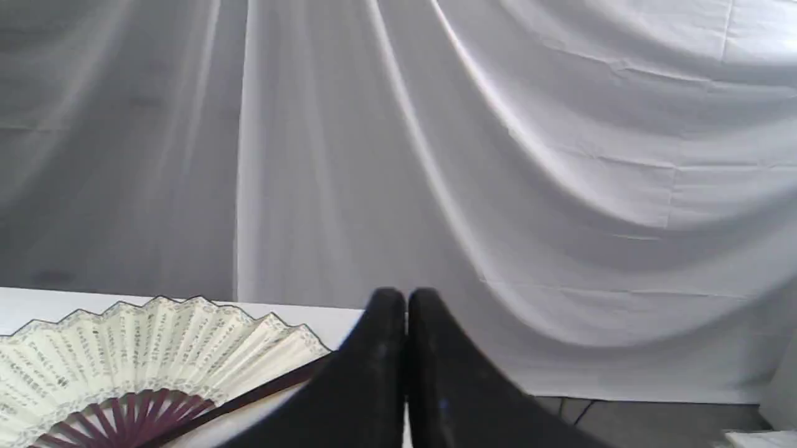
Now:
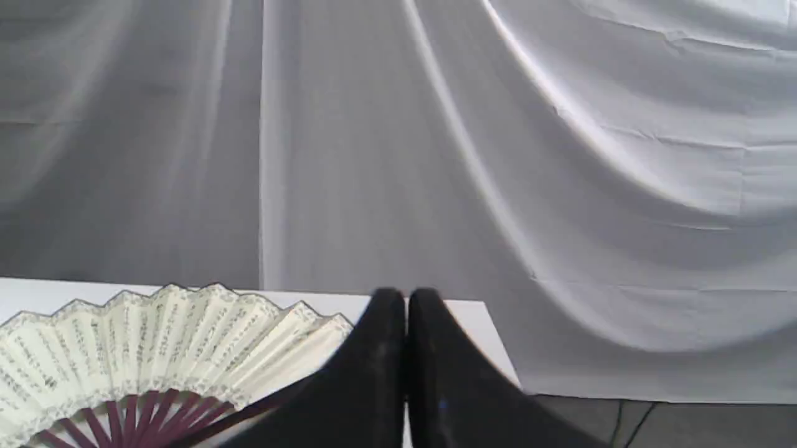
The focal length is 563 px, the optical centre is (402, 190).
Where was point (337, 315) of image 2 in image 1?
[302, 325]
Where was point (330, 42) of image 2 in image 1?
[304, 63]
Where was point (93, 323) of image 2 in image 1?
[94, 331]
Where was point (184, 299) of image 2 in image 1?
[171, 310]
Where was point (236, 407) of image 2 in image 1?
[216, 404]
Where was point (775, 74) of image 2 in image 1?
[705, 104]
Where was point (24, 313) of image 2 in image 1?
[35, 321]
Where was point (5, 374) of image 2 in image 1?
[24, 375]
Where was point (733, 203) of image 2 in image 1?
[665, 217]
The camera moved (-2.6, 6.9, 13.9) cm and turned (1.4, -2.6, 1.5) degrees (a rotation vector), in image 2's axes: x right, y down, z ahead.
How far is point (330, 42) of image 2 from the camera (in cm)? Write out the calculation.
In image 1: (304, 63)
Lens distortion: small
Without the rotation = (304, 63) rotated by (-1.4, 2.6, -1.5) degrees = (328, 80)
Parallax in y = 80 − 42 = 38 px
Pixels from centre = 80 − 190 = -110 px
Depth = (focal length × move down − pixels from centre × move ahead) / parallax = (563 × 6.9 − (-110) × 13.9) / 38 = (3884.7 − (-1529)) / 38 = 5413.7 / 38 = 142.5 cm
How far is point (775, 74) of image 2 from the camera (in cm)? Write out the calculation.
In image 1: (705, 104)
Lens distortion: small
Without the rotation = (705, 104) rotated by (-1.4, 2.6, -1.5) degrees = (735, 108)
Parallax in x = 735 − 775 = -40 px
Pixels from centre = 735 − 402 = 333 px
Depth = (focal length × move right − pixels from centre × move ahead) / parallax = (563 × (-2.6) − 333 × 13.9) / (-40) = (-1463.8 − 4628.7) / (-40) = -6092.5 / (-40) = 152.3 cm
